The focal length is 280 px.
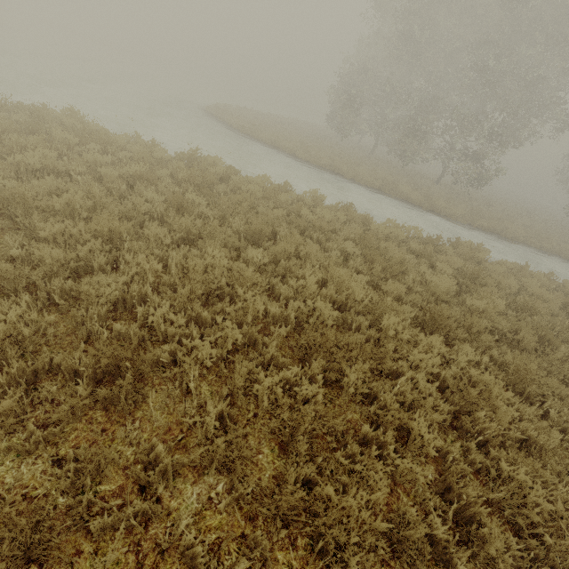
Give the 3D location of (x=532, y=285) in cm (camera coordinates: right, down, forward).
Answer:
(807, 4, 923)

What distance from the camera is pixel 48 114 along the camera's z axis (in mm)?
9352

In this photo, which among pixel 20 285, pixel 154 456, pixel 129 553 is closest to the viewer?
pixel 129 553

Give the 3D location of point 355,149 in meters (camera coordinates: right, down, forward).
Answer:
(6.75, -12.86, 27.16)

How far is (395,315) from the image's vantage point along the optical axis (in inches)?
208

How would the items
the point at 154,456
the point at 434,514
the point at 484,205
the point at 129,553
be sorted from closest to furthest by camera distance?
1. the point at 129,553
2. the point at 154,456
3. the point at 434,514
4. the point at 484,205

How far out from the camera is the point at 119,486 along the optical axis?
98.5 inches

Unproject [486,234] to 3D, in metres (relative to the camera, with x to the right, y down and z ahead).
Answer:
(11.71, -2.91, 16.47)

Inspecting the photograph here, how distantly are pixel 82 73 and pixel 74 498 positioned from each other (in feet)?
99.5

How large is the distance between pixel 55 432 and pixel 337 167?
61.0 feet

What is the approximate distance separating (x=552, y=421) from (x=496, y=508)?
7.57ft

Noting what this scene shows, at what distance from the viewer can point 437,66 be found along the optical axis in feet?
69.1

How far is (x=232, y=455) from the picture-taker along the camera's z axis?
2623mm

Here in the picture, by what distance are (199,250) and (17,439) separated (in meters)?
3.57

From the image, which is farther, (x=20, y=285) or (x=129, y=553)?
(x=20, y=285)

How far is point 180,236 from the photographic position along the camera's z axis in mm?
5789

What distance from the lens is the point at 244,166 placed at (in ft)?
44.0

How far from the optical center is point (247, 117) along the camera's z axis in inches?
942

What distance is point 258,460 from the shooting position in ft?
9.87

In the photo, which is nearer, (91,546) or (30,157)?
(91,546)

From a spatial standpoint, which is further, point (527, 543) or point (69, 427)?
point (527, 543)
